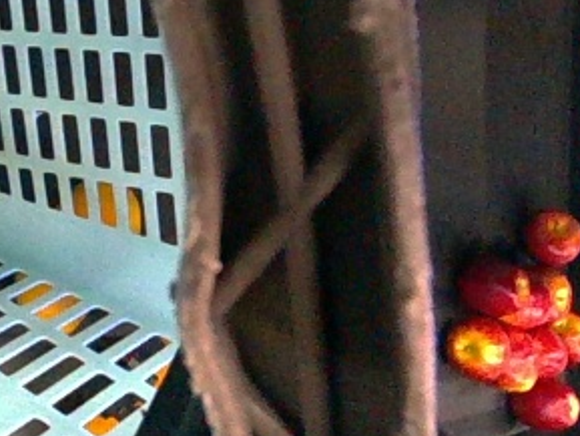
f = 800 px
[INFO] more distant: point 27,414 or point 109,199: point 109,199
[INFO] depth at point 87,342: 293 mm
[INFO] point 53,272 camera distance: 332 mm
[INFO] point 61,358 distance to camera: 284 mm
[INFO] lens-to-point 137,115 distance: 281 mm
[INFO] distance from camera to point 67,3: 280 mm
